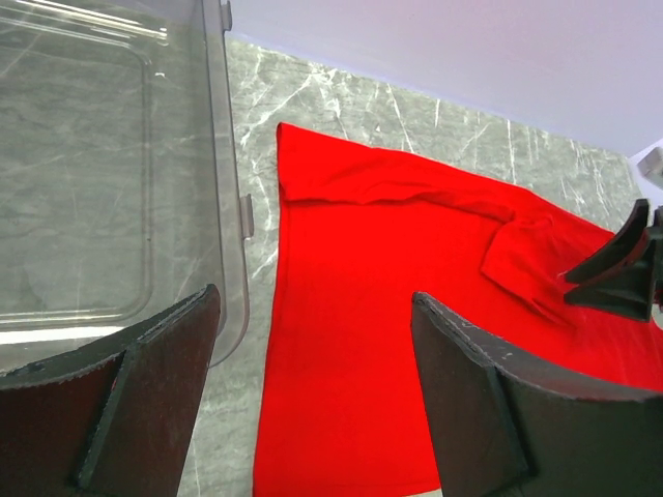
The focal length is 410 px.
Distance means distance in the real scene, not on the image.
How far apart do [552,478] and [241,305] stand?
234 mm

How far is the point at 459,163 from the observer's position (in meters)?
0.585

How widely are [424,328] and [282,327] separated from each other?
0.258m

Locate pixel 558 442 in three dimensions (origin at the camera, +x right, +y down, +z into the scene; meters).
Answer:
(0.032, 0.026, 0.055)

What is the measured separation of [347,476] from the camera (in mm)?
344

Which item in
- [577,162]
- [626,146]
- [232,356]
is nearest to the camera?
[232,356]

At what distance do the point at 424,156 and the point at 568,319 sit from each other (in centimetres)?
28.9

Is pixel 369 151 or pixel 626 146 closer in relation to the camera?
pixel 369 151

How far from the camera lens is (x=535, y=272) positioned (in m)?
0.548

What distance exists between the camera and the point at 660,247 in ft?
1.229

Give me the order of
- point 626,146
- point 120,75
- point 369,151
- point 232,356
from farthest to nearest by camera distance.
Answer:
point 626,146, point 369,151, point 120,75, point 232,356

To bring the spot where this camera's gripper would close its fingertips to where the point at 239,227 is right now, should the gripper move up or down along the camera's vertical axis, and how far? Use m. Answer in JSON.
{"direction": "up", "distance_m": 0.035}

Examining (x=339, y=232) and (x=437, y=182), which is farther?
(x=437, y=182)

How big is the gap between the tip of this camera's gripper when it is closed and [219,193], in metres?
0.189

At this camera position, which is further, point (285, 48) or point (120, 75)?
point (285, 48)

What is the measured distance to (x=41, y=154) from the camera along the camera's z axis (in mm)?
350

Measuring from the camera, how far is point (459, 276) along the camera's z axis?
1.608ft

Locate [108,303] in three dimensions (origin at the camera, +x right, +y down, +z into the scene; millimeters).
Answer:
(-179, 43, 324)

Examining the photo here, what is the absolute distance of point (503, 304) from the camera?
19.76 inches

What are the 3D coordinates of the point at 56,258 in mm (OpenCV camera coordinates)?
(-219, 6, 322)

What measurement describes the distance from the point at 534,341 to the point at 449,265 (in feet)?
0.470

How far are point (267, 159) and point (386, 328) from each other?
0.223 meters

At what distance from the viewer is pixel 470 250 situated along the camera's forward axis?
517 mm

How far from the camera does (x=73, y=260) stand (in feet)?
1.071

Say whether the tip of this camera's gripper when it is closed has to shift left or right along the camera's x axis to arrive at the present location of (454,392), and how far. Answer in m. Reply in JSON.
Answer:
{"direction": "right", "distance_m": 0.036}

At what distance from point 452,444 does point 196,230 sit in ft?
1.075

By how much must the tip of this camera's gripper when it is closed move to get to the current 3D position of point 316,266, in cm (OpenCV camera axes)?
(-0.8, -0.2, 26.5)
